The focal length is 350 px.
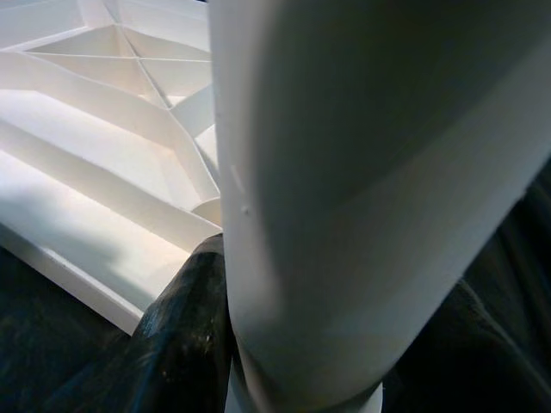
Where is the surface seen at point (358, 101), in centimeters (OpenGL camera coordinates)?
(1.1, 1.4, -4.7)

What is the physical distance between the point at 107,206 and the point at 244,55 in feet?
0.460

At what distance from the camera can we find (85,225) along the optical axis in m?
0.160

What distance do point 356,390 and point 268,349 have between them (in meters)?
0.018

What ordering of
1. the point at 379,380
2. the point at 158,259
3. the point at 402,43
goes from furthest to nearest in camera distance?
the point at 158,259, the point at 379,380, the point at 402,43

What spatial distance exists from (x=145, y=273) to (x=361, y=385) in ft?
0.352

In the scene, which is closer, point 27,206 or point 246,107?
point 246,107

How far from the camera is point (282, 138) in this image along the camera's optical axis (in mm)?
53

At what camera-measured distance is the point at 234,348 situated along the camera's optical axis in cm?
6.7

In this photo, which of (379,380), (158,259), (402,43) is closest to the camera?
(402,43)

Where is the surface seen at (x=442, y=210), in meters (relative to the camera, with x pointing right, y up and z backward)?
(0.028, -0.001, -0.058)

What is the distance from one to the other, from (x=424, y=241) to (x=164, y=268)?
0.379 feet

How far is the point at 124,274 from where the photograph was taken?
143mm

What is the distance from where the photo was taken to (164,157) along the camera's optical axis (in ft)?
0.637

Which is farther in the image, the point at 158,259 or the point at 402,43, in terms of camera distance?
the point at 158,259

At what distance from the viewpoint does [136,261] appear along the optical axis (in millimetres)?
148

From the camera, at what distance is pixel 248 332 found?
0.062 m

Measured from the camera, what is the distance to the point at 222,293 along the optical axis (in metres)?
0.065

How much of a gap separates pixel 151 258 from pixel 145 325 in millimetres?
96

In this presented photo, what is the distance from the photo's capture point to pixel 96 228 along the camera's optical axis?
15.9 centimetres

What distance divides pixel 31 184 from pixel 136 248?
0.232 ft

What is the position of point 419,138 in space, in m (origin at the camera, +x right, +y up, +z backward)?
(0.021, 0.009, -0.050)

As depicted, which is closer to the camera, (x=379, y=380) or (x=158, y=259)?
(x=379, y=380)
